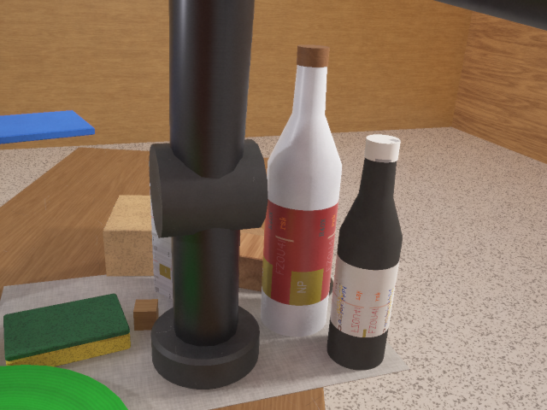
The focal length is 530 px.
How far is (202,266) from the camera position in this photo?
1.525ft

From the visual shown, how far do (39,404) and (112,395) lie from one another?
6.2cm

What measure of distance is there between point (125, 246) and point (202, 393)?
0.787 feet

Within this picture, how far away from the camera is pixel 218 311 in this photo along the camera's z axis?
0.487 metres

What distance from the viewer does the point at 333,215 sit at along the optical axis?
0.539 metres

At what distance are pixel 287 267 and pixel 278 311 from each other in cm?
5.6

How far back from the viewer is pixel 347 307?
50.8 centimetres

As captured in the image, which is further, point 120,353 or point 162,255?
point 162,255

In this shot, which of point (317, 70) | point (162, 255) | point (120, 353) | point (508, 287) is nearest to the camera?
point (317, 70)

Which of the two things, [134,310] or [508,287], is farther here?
[508,287]

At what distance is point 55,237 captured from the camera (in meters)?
0.765

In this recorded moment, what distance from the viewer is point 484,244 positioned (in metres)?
2.330

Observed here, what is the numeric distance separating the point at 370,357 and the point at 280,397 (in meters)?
0.100

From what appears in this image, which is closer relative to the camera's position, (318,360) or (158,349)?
(158,349)

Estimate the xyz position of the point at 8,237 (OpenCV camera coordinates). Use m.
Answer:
(-0.381, 0.046, 0.761)

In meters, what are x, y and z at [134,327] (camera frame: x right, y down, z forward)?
(-0.150, 0.132, 0.570)

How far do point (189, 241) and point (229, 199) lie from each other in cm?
5.6

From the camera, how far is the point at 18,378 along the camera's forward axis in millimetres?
476

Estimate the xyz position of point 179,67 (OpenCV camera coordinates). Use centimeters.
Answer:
(-6.9, -10.2, 39.2)

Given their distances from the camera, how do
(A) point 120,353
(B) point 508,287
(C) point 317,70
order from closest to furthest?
(C) point 317,70, (A) point 120,353, (B) point 508,287

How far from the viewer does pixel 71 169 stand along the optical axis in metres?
1.036

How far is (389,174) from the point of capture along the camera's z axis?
46.8 centimetres

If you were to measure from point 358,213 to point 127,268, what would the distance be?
33.0 centimetres
